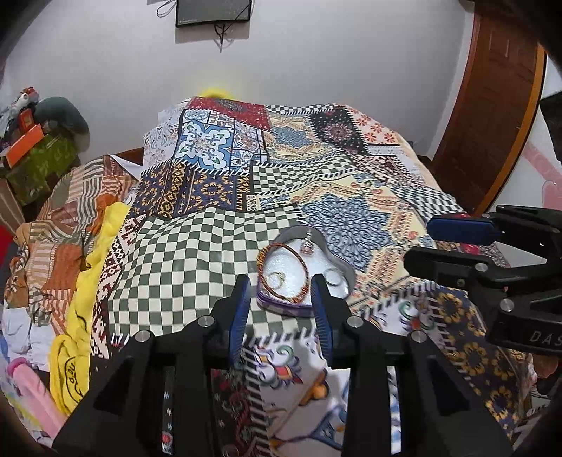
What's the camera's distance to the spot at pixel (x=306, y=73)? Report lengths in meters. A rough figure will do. 1.10 meters.
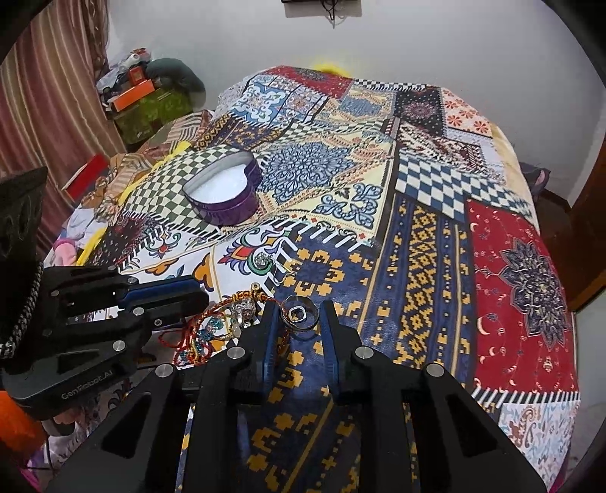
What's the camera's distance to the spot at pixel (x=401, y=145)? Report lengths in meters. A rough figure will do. 0.30 meters.
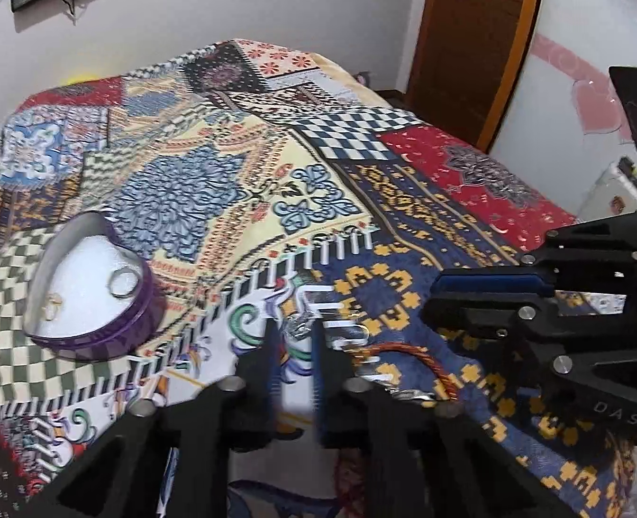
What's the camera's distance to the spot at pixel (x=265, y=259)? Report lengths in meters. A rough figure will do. 0.15 meters.
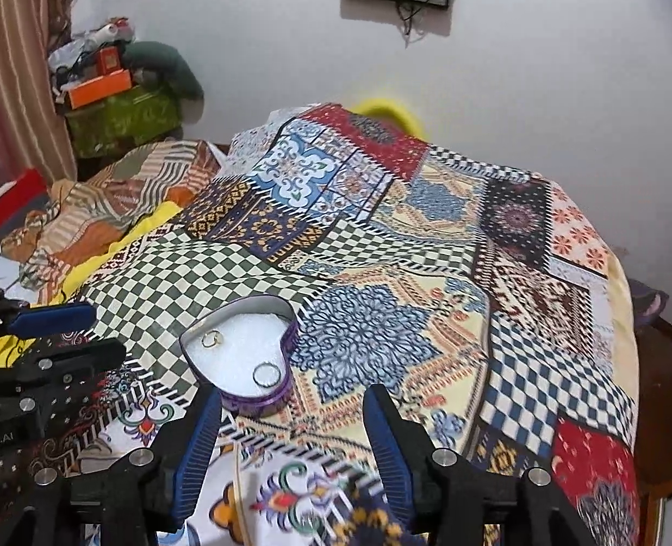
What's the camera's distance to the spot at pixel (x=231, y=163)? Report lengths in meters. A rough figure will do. 0.57 meters.
